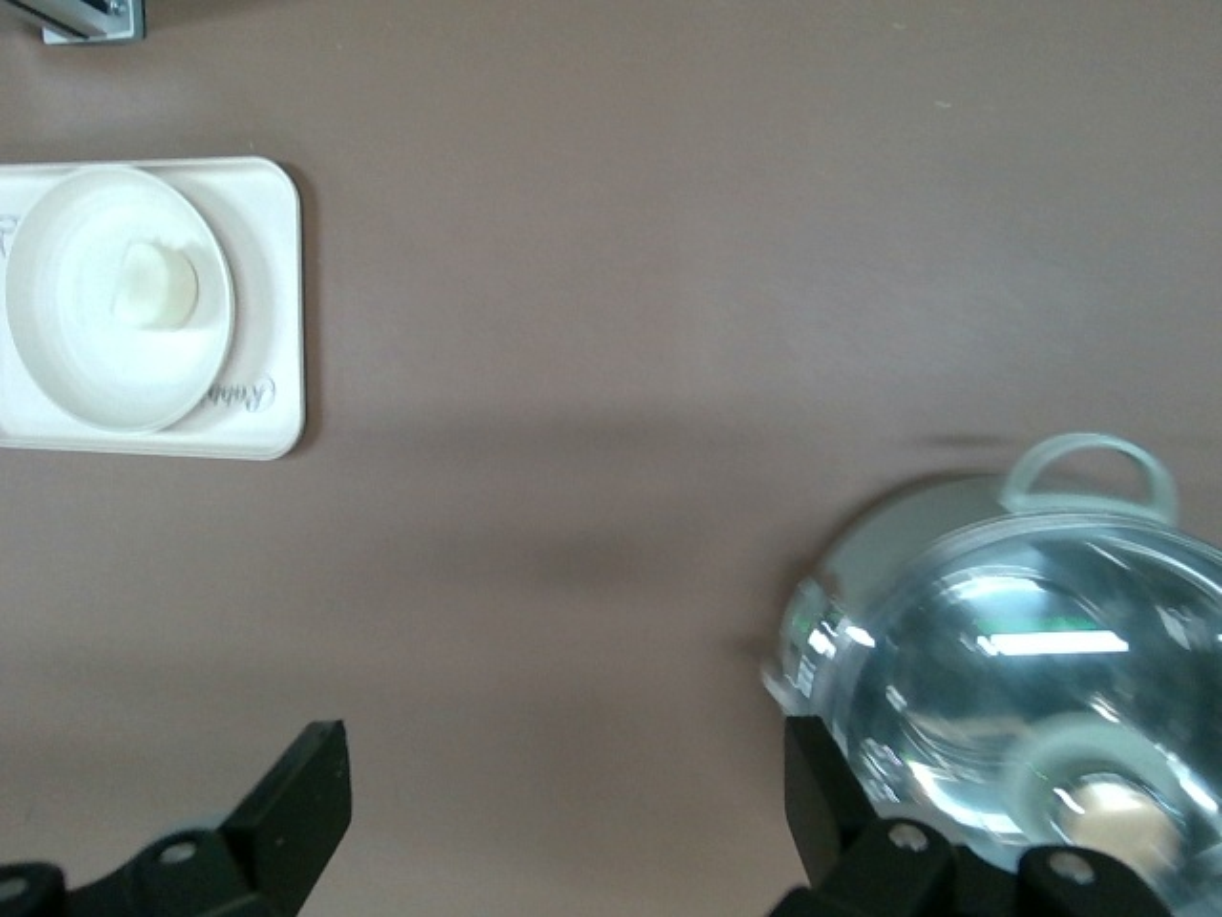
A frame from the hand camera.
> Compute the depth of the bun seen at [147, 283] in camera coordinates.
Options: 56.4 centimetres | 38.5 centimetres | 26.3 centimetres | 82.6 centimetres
56.4 centimetres
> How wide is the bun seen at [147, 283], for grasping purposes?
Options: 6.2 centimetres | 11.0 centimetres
6.2 centimetres
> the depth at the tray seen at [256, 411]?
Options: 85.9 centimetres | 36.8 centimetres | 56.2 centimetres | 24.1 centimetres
56.2 centimetres
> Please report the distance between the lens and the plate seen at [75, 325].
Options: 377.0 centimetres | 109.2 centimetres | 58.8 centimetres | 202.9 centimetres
58.8 centimetres
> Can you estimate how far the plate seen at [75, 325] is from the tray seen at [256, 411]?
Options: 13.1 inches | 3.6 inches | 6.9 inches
6.9 inches
